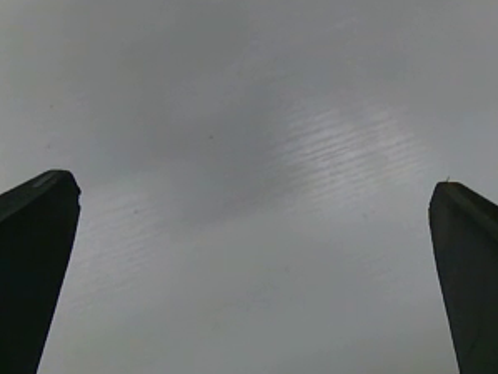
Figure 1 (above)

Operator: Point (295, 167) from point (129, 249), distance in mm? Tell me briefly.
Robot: Estimated: 84 mm.
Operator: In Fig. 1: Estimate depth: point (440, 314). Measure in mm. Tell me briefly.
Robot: Somewhere near 366 mm.
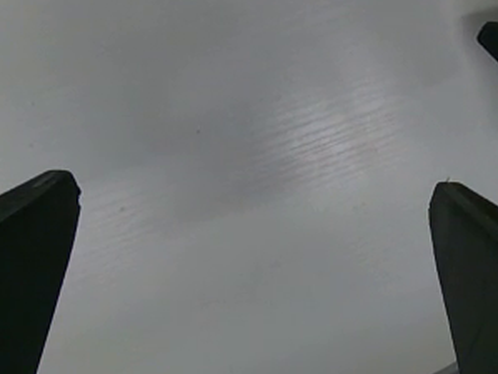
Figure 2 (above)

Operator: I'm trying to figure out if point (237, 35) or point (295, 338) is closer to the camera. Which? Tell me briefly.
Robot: Point (237, 35) is closer.
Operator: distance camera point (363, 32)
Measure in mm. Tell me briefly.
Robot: It's about 295 mm away.
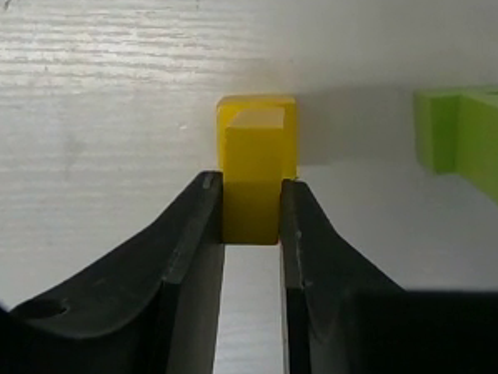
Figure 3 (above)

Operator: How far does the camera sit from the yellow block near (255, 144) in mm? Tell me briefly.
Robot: It's roughly 134 mm from the lens.
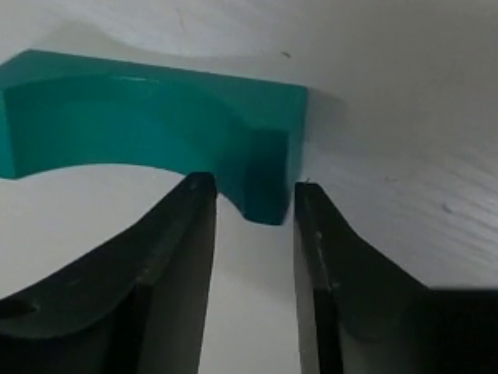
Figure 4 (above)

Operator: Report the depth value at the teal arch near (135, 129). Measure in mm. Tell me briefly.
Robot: The depth is 160 mm.
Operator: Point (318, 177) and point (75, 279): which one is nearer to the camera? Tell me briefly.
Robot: point (75, 279)
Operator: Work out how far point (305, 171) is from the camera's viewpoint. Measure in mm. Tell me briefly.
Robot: I'd say 168 mm.
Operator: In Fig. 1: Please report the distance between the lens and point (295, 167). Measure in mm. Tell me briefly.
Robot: Its depth is about 307 mm.
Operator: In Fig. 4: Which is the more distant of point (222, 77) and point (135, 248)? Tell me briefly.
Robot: Point (222, 77) is the farther one.
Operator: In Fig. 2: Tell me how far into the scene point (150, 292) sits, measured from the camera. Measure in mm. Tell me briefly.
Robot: Roughly 302 mm.
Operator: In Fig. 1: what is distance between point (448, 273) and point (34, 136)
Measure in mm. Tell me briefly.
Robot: Around 186 mm.
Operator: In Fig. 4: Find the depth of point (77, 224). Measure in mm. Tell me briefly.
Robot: Roughly 195 mm from the viewpoint.
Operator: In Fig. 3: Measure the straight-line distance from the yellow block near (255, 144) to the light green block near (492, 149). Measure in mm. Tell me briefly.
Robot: About 72 mm, straight-line.
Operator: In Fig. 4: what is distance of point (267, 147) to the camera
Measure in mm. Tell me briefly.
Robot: Depth: 144 mm.
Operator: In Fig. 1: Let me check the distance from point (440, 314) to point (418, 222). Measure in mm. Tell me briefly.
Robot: My estimate is 60 mm.
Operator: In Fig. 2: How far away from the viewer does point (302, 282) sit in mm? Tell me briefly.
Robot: The camera is 329 mm from point (302, 282).
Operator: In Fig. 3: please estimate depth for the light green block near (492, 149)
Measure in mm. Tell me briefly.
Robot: 169 mm.
